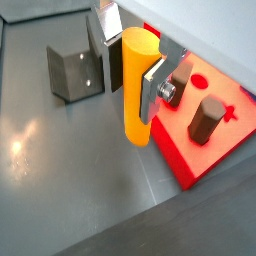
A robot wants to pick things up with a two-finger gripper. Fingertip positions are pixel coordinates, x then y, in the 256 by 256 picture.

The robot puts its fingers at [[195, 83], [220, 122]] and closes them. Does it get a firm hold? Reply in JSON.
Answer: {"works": false, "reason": "slips"}

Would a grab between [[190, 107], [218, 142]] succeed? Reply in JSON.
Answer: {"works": true}

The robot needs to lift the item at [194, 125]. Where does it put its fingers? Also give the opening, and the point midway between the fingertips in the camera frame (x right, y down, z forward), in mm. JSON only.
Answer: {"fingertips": [[187, 111], [220, 137]], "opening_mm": 54, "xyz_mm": [118, -4, 233]}

